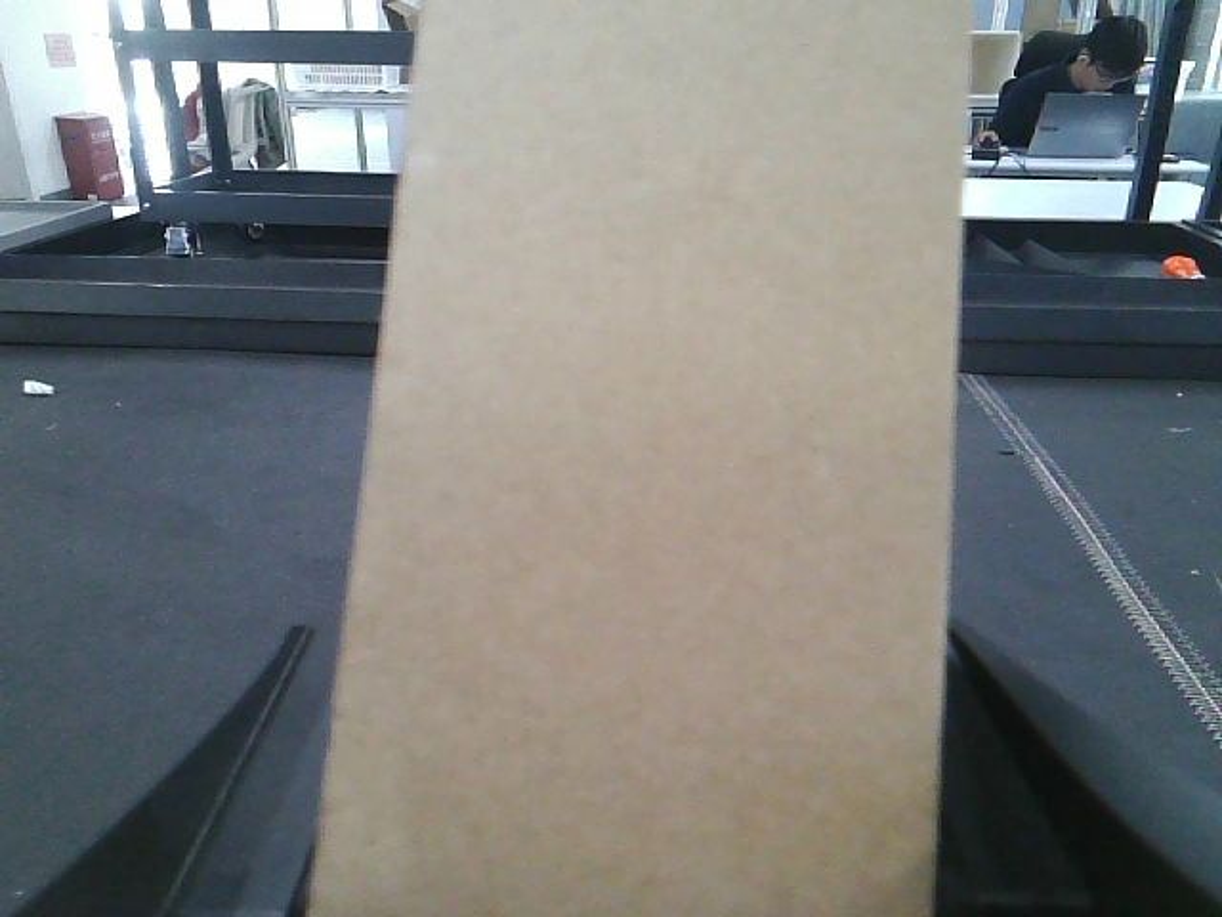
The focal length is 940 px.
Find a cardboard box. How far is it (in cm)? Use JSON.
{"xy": [659, 480], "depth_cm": 8.9}
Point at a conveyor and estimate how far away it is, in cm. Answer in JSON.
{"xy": [155, 497], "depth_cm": 80.4}
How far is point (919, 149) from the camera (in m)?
0.092
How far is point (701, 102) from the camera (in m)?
0.093
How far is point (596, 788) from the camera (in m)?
0.088
